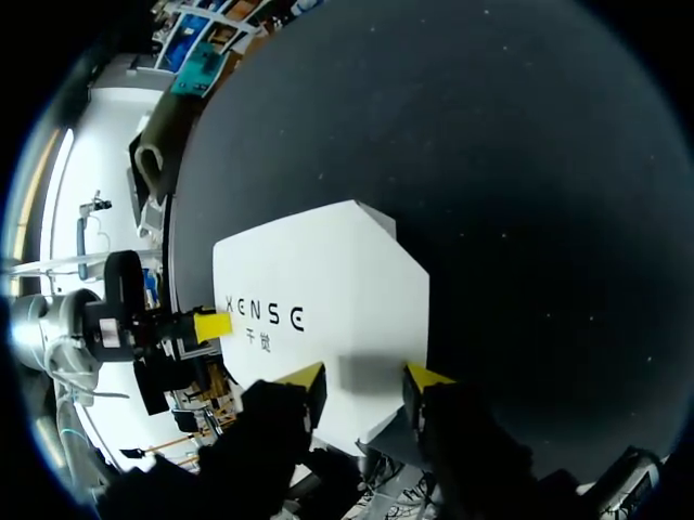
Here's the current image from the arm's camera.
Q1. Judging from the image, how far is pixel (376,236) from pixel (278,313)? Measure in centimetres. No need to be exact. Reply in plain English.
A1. Somewhere around 9 centimetres.

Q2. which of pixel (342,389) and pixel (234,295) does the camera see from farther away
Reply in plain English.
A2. Pixel (234,295) is more distant.

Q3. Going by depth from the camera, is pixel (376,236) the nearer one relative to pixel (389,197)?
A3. Yes

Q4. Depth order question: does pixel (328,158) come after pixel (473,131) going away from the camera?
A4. Yes

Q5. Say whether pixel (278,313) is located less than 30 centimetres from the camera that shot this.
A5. Yes

